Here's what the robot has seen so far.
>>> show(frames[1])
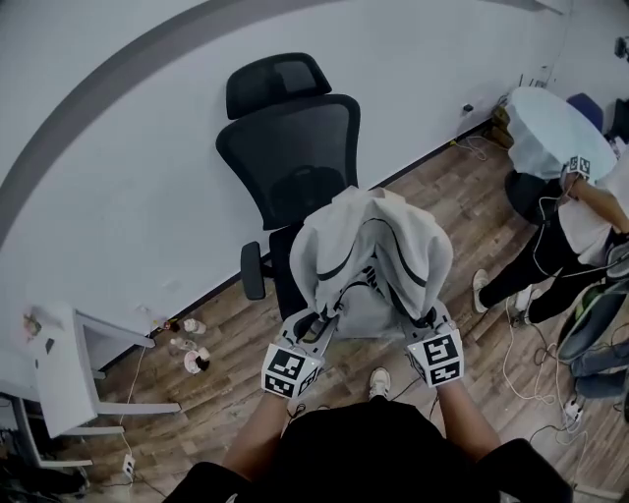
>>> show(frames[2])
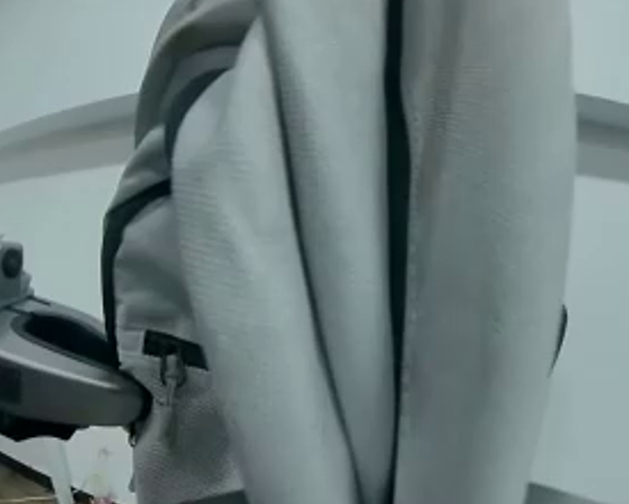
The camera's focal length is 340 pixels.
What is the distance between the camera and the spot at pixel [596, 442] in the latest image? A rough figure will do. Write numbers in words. Sixty-eight centimetres
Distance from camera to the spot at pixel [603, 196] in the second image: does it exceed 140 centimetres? No
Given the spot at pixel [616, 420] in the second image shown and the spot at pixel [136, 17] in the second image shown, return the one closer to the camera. The spot at pixel [616, 420] in the second image shown
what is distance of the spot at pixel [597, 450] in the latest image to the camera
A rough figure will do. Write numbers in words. Sixty-seven centimetres
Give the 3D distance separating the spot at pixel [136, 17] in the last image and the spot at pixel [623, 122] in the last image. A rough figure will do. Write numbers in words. One hundred thirty-six centimetres
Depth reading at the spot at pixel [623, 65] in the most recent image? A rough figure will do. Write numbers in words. Fifty-seven centimetres
